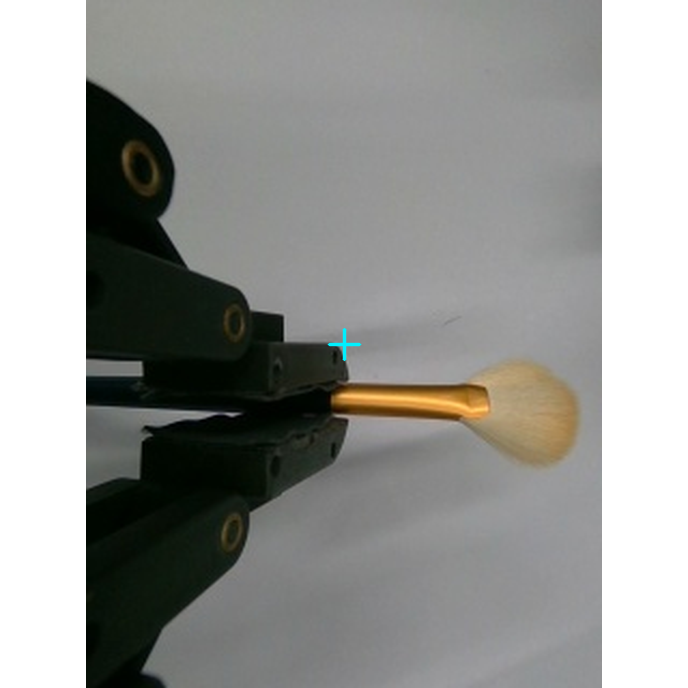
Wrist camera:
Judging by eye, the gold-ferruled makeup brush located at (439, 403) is 90mm from the camera.
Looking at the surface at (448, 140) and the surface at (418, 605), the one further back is the surface at (448, 140).
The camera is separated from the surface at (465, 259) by 170mm.
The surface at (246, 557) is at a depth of 131mm.
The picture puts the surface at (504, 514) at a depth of 162mm.
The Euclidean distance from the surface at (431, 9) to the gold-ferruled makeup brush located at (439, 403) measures 166mm.
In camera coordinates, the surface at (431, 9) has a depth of 179mm.
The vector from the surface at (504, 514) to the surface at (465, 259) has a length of 92mm.
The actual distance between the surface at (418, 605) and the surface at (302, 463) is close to 96mm.
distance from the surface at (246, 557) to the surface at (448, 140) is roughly 157mm
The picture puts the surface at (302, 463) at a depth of 80mm.
